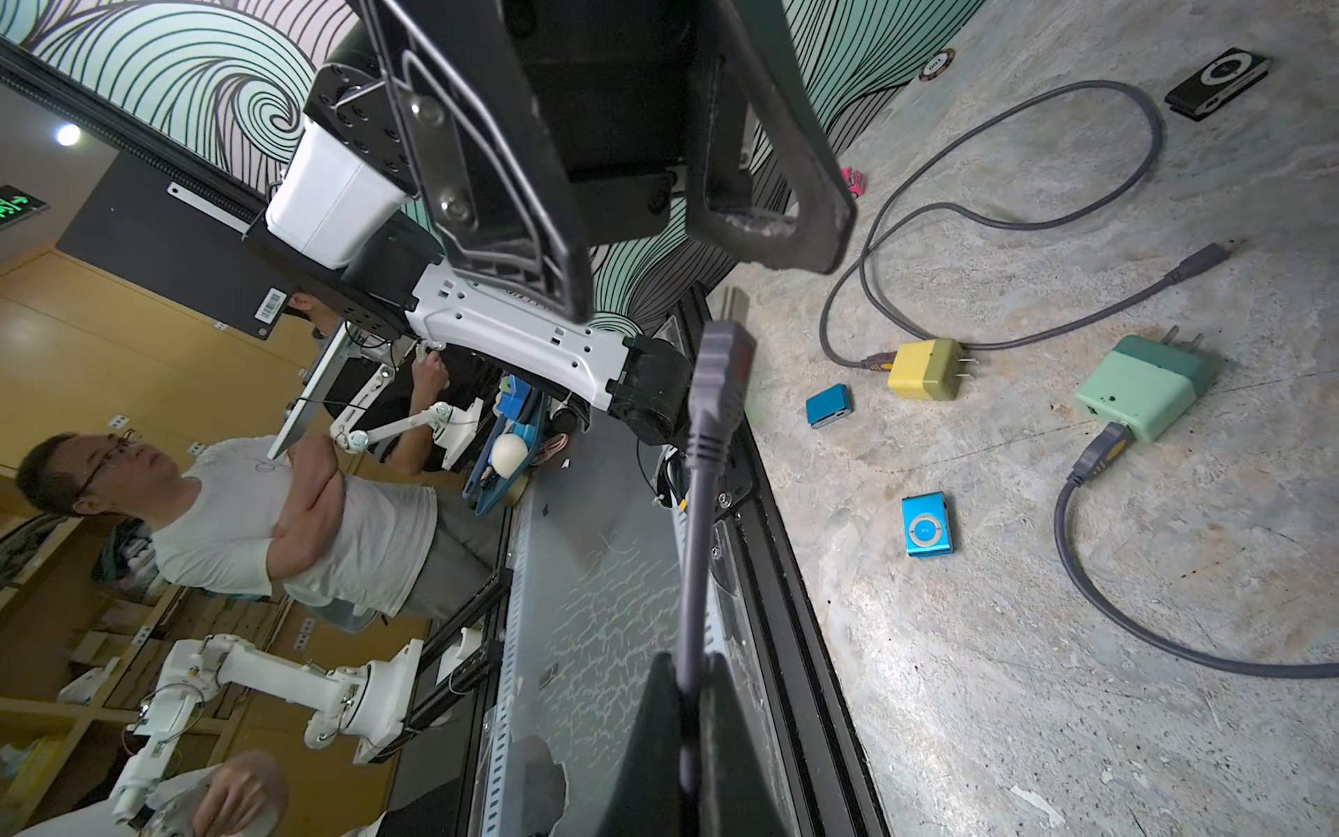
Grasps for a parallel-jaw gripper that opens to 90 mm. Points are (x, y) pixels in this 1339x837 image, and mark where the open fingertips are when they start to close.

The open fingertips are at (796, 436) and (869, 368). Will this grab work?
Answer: No

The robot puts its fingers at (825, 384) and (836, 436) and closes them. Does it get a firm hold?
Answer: Yes

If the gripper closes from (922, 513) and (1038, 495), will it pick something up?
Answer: No

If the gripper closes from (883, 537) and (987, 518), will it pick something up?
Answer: Yes

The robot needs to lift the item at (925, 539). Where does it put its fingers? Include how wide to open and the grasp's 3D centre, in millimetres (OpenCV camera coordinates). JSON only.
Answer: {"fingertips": [[896, 533], [969, 519]], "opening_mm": 50, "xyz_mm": [177, 74, 334]}

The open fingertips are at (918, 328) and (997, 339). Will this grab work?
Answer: No

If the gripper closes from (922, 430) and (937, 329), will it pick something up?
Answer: Yes

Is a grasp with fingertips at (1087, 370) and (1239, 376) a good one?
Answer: Yes

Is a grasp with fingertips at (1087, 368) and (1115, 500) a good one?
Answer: Yes

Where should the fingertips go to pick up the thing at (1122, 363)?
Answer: [[1060, 459], [1138, 477]]

